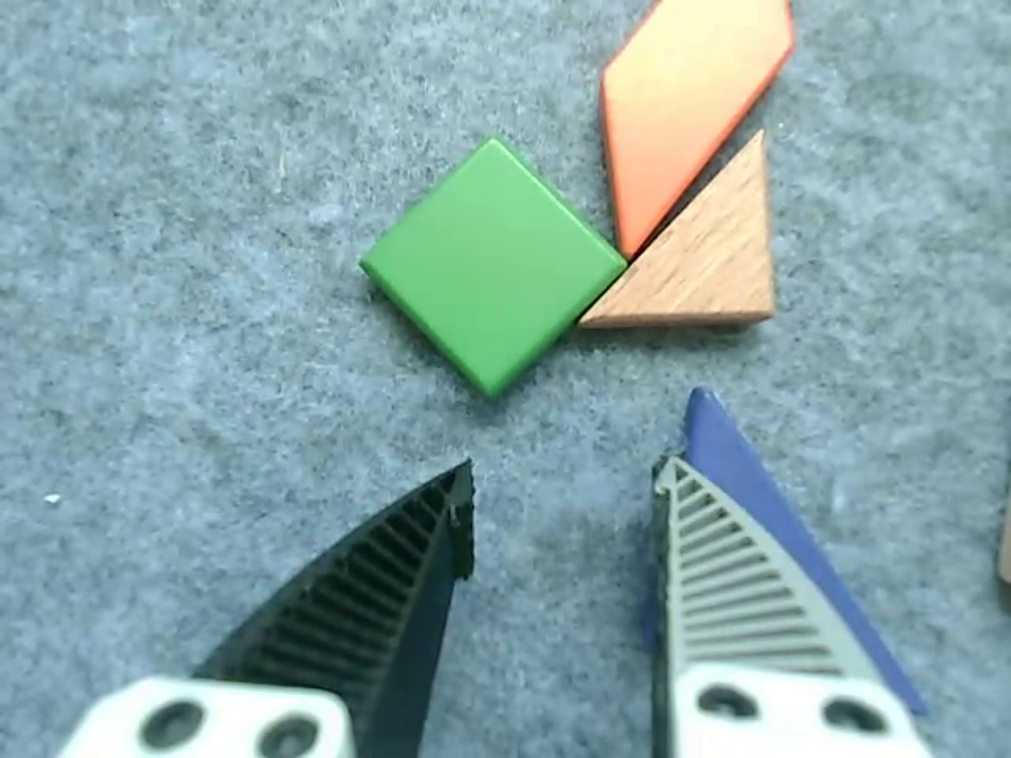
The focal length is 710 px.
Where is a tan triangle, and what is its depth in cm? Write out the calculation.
Position in the image: (703, 272)
Endpoints: (669, 227), (765, 318)
Apparent size = √((765 - 669)² + (318 - 227)²) = 132 px
Real size ≈ 2.4 cm
Depth = focal length × real size / apparent size = 710 × 2.4 / 132 = 12.9 cm
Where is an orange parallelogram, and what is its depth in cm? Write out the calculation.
Position in the image: (683, 82)
Endpoints: (614, 57), (723, 141)
Apparent size = √((723 - 614)² + (141 - 57)²) = 138 px
Real size ≈ 2.5 cm
Depth = focal length × real size / apparent size = 710 × 2.5 / 138 = 12.9 cm
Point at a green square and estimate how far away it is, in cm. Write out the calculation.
Position in the image: (490, 264)
Endpoints: (425, 199), (560, 333)
Apparent size = √((560 - 425)² + (333 - 199)²) = 190 px
Real size ≈ 3.4 cm
Depth = focal length × real size / apparent size = 710 × 3.4 / 190 = 12.7 cm
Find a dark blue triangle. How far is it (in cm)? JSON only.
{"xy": [721, 454], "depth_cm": 12.4}
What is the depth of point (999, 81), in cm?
13.7
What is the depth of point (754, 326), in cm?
13.5
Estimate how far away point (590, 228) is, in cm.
12.9
